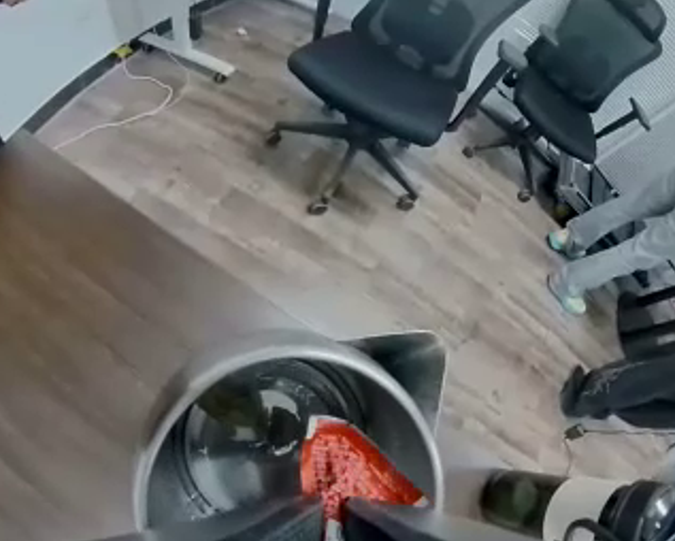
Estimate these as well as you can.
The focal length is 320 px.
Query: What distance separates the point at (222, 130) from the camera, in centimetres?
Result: Around 136.7 centimetres.
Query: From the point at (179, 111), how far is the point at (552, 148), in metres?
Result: That's roughly 2.103 metres.
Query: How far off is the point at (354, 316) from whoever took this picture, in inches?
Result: The point at (354, 316) sits about 46.3 inches away.
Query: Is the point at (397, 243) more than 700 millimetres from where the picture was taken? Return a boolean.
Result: True
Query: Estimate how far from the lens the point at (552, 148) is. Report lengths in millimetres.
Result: It's 1844 millimetres away.
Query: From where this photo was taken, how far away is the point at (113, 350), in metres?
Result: It's 0.261 metres away.
